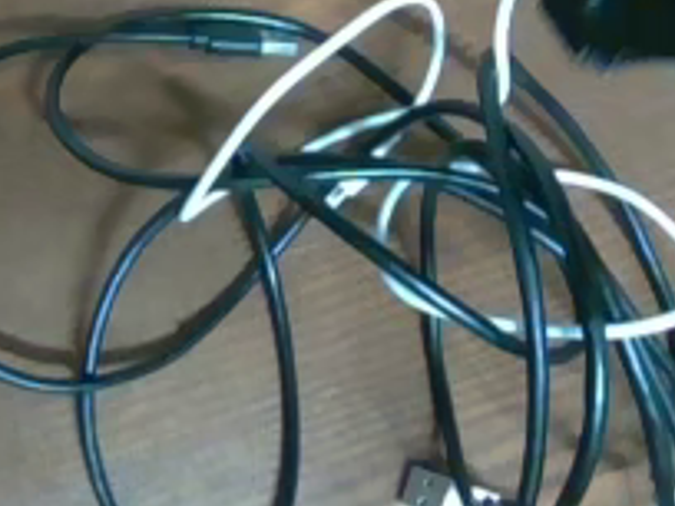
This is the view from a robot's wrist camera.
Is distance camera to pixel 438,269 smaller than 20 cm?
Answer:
Nope.
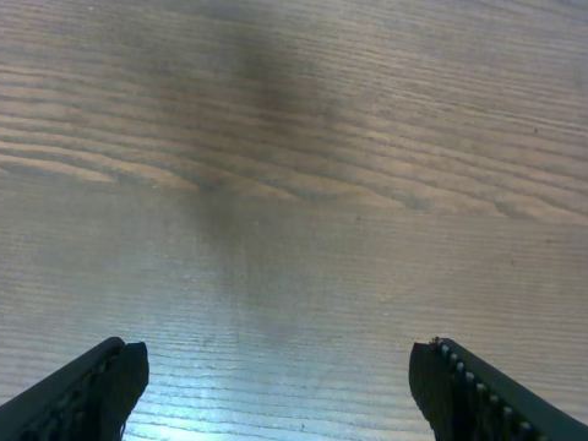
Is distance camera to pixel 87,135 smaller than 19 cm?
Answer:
Nope.
